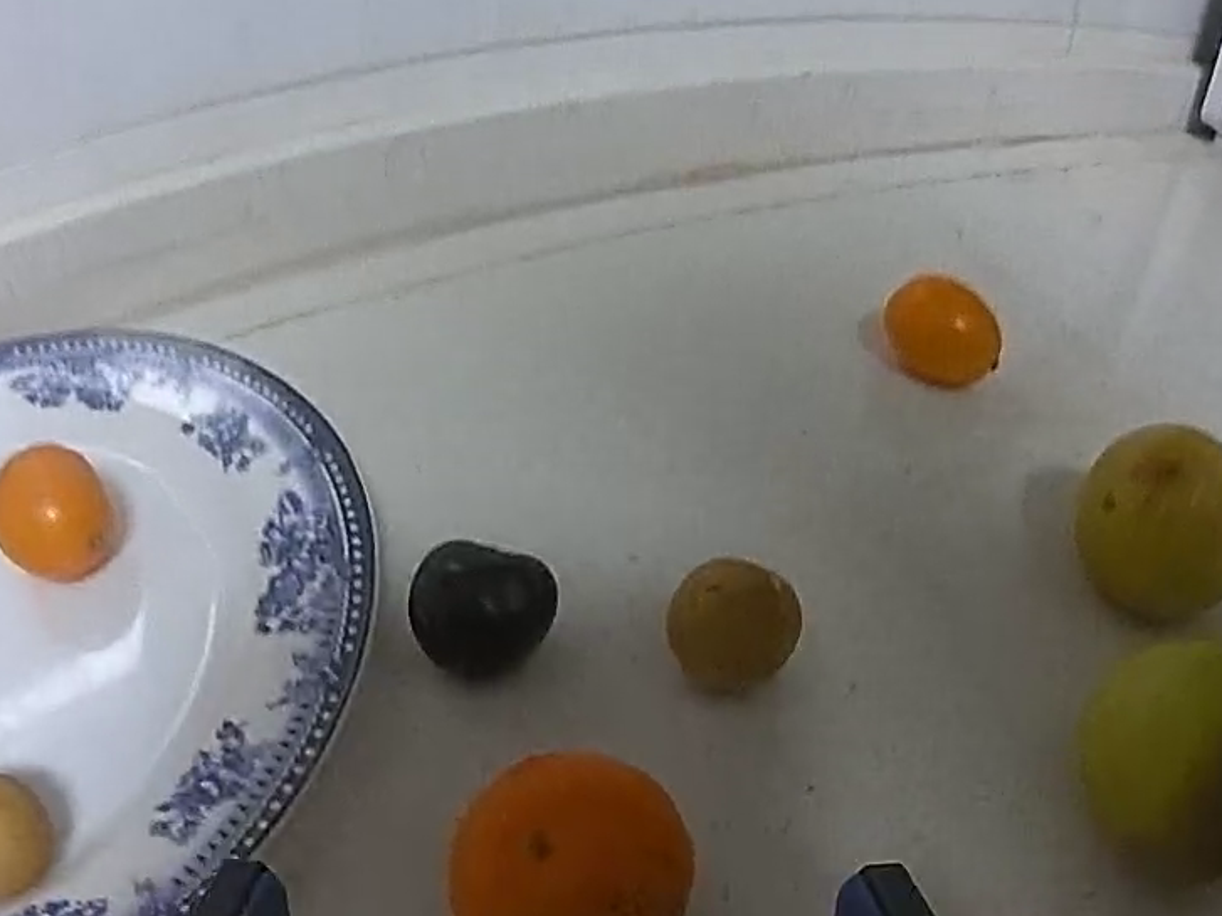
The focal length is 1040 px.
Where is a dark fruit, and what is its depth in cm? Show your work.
Pixel: (474, 607)
Endpoints: (409, 594), (549, 631)
Size in the image = sqrt((549 - 409)**2 + (631 - 594)**2) = 145 px
Real size ~ 3.0 cm
Distance from the camera = focal length * real size / size in the image = 1040 * 3.0 / 145 = 21.5 cm
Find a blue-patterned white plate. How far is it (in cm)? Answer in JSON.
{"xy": [167, 698], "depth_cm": 21.2}
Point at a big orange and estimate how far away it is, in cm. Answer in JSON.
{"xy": [568, 858], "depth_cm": 16.0}
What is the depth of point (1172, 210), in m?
0.420
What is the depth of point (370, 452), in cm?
27.2
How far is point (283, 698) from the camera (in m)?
0.204
